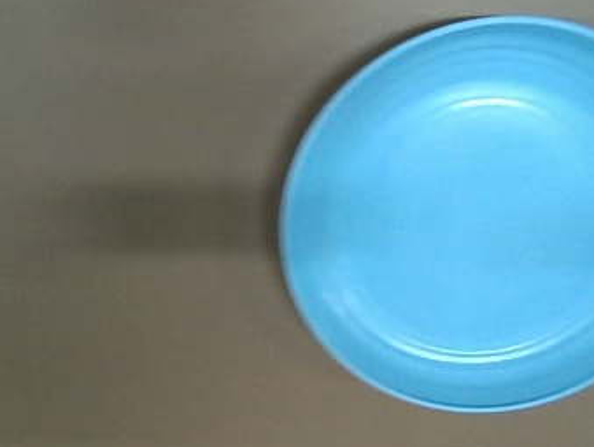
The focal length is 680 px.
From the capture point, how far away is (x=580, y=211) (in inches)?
13.01

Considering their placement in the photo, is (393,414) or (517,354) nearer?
(517,354)

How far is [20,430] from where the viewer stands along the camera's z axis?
1.290 feet

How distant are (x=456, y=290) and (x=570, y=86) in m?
0.113

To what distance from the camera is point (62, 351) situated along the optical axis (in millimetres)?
374

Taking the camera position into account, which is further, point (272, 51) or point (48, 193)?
point (48, 193)

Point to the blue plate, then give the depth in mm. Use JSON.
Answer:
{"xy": [496, 209], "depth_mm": 332}

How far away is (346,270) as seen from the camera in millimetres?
344

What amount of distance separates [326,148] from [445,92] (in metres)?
0.061

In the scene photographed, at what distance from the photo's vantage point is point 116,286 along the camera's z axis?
35.9cm

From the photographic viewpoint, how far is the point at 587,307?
1.131 ft

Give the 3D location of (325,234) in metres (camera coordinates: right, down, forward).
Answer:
(0.014, 0.005, 0.335)

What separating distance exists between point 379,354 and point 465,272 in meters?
0.061

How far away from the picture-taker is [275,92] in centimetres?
32.0

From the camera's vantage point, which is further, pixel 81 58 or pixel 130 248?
pixel 130 248

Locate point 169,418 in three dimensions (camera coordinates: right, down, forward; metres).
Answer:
(-0.073, 0.111, 0.387)

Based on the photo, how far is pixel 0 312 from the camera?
366mm

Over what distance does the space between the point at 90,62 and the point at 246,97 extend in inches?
2.95
